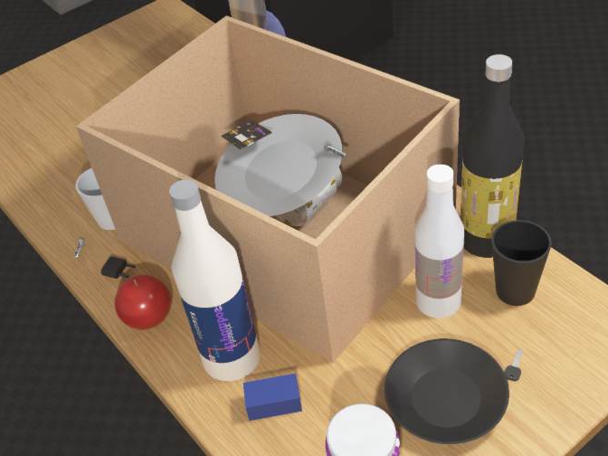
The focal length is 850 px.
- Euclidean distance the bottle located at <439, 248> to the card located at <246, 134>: 0.369 m
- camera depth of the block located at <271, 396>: 1.021 m
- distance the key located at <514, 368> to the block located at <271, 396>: 0.301 m
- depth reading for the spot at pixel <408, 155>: 1.017 m
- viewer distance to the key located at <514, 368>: 1.042 m
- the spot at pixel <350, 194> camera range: 1.287 m
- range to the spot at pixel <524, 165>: 2.377 m
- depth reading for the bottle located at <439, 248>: 1.014 m
